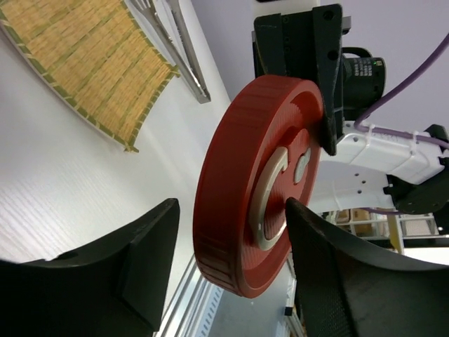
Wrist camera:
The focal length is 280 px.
How far should you strafe to line up with the red lid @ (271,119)? In millimeters, please.
=> 15 mm right
